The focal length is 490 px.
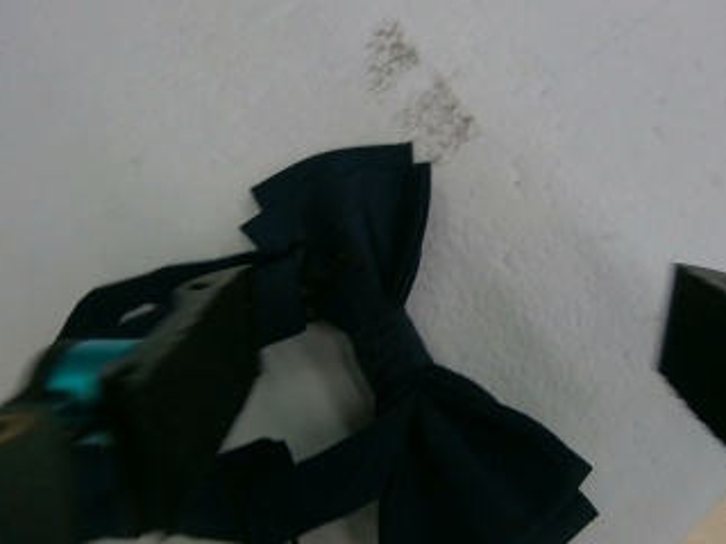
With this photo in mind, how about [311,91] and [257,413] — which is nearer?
[257,413]

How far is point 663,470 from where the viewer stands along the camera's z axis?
0.125m

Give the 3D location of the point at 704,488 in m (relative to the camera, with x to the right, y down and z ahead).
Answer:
(0.091, 0.058, 0.123)

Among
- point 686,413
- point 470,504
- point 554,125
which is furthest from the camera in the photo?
point 554,125

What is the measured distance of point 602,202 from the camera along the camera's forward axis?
0.146 m

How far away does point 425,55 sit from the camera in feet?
0.530

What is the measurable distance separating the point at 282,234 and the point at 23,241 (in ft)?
0.253

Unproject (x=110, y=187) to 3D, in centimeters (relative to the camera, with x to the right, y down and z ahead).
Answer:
(-7.4, -2.5, 15.2)

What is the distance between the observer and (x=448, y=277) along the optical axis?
5.55 inches

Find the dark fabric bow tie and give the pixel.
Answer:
[402,375]

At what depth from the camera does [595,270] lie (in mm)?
140

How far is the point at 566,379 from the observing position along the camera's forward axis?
5.20 inches

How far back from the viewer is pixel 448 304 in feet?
0.456

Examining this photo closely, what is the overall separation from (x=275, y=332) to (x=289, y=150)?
0.063 m

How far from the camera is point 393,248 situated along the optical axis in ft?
0.424

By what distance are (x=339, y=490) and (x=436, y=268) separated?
6.5 centimetres

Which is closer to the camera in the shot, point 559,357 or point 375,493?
point 375,493

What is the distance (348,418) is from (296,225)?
2.10 inches
